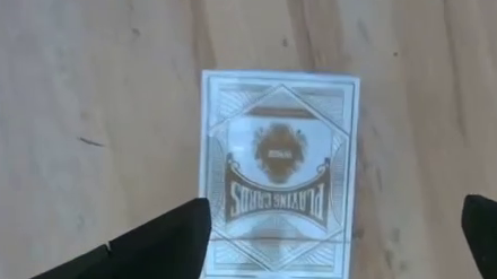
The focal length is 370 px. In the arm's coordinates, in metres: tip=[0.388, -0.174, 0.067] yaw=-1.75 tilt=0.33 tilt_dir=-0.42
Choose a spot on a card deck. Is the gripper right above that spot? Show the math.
Card deck: at (278, 176)
Spot straight below the gripper: (315, 187)
Gap right in the picture ≈ -0.016 m
Gap up in the picture ≈ 0.004 m
Picture right, in the arm's axes = (cos(yaw), sin(yaw)) = (cos(-1.75), sin(-1.75)) = (-0.178, -0.984)
Picture up, in the arm's axes = (-sin(yaw), cos(yaw)) = (0.984, -0.178)
Move = gap right * picture right + gap up * picture up = -0.016 * (-0.178, -0.984) + 0.004 * (0.984, -0.178) = (0.007, 0.015) m
Goal = tip + move = (0.388, -0.174) + (0.007, 0.015) = (0.395, -0.159) m
Distance to move = sqrt(0.007^2 + 0.015^2) = 0.017 m
Lined up (within 0.02 m)? 0.017 < 0.02, so yes
